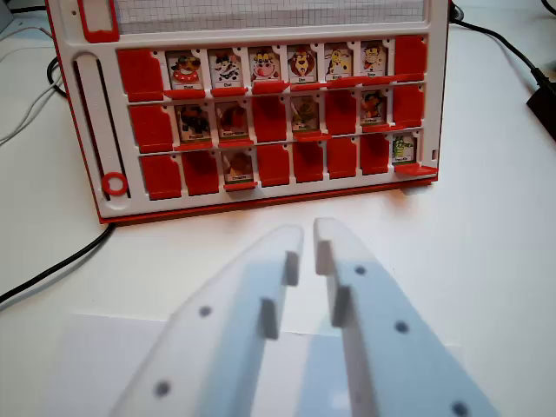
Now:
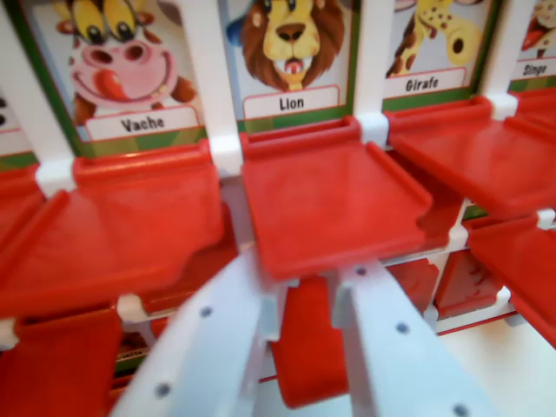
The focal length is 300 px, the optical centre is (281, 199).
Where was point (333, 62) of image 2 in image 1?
[312, 70]
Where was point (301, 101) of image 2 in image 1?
[304, 79]
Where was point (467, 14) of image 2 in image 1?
[345, 59]
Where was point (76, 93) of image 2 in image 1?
[253, 73]
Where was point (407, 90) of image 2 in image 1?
[333, 79]
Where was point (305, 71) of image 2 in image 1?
[305, 71]
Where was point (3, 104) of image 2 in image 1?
[237, 74]
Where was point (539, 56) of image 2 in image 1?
[371, 70]
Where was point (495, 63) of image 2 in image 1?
[354, 70]
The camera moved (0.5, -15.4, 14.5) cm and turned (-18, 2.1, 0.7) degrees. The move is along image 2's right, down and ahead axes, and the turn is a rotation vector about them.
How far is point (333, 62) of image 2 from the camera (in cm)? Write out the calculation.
Same point in image 1: (312, 70)
Lens distortion: small
With the camera's turn undone = (312, 70) rotated by (18, -2.1, -0.7) degrees = (304, -64)
Disparity in y = -64 - 62 = -126 px
Pixels from centre = -64 - 199 = -263 px
Depth = (focal length × move down - pixels from centre × move ahead) / disparity = (300 × (-15.4) - (-263) × 14.5) / (-126) = (-4620 - (-3813.5)) / (-126) = -806.5 / (-126) = 6.4 cm
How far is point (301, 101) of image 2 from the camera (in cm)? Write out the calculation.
Same point in image 1: (304, 79)
Lens distortion: small
With the camera's turn undone = (304, 79) rotated by (18, -2.1, -0.7) degrees = (294, -51)
Disparity in y = -51 - 101 = -152 px
Pixels from centre = -51 - 199 = -250 px
Depth = (focal length × move down - pixels from centre × move ahead) / disparity = (300 × (-15.4) - (-250) × 14.5) / (-152) = (-4620 - (-3625)) / (-152) = -995 / (-152) = 6.5 cm
